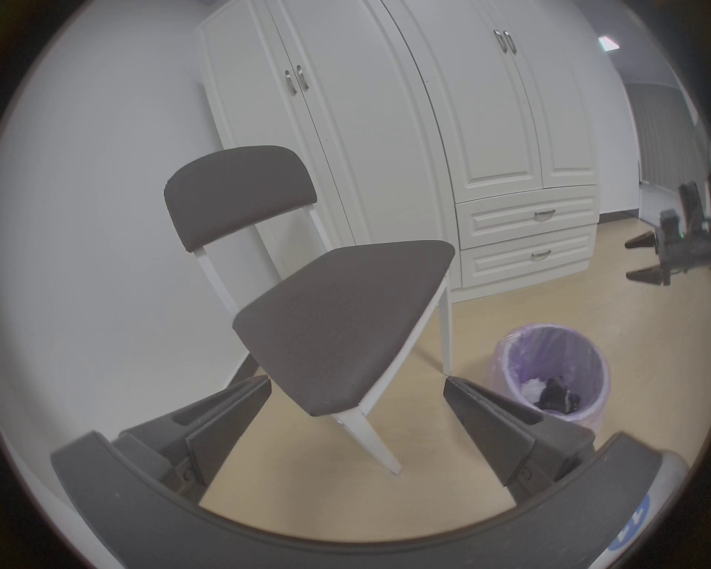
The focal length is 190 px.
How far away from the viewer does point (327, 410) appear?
0.152 meters

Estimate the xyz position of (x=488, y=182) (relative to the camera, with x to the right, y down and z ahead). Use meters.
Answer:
(0.481, -0.371, 0.552)

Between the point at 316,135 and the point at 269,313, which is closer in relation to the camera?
the point at 269,313

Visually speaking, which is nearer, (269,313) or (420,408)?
(269,313)

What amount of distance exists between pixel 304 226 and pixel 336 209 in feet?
0.493

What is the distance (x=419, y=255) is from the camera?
34.7cm

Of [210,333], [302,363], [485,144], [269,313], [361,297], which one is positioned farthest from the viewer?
[210,333]

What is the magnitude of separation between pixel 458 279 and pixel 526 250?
0.333m

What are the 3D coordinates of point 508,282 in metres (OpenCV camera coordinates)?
(0.706, -0.014, 0.738)

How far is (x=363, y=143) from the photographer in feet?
1.840

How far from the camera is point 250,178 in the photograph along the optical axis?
402 millimetres

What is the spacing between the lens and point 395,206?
659mm

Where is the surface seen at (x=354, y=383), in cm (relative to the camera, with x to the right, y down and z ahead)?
(-0.1, 8.9, 16.2)

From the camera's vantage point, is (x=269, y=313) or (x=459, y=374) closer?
(x=269, y=313)

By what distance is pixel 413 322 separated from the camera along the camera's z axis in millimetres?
222

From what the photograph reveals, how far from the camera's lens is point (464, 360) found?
0.573m

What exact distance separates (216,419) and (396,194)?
2.365 feet

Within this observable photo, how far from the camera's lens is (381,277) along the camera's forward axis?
12.43 inches

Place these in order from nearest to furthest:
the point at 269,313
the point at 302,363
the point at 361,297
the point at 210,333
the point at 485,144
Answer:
1. the point at 302,363
2. the point at 361,297
3. the point at 269,313
4. the point at 485,144
5. the point at 210,333

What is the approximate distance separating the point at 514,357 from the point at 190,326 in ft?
3.294

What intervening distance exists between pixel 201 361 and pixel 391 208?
94.3 centimetres

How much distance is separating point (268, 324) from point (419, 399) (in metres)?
0.494

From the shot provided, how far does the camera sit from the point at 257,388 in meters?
0.079
